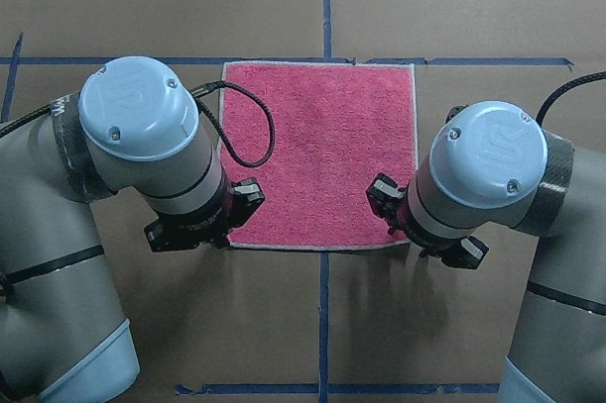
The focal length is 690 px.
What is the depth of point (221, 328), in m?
0.780
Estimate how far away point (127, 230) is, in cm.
82.0
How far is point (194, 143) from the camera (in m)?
0.540
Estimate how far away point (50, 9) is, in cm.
92.8
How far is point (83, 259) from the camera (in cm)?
51.1
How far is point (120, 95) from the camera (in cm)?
49.2
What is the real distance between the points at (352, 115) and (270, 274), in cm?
22.1
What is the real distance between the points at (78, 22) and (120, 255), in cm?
32.3
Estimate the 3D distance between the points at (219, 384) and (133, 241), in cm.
19.4
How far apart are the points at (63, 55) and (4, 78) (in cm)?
8.0
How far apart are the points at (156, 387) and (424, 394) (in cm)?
29.2
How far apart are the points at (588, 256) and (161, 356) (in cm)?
48.6
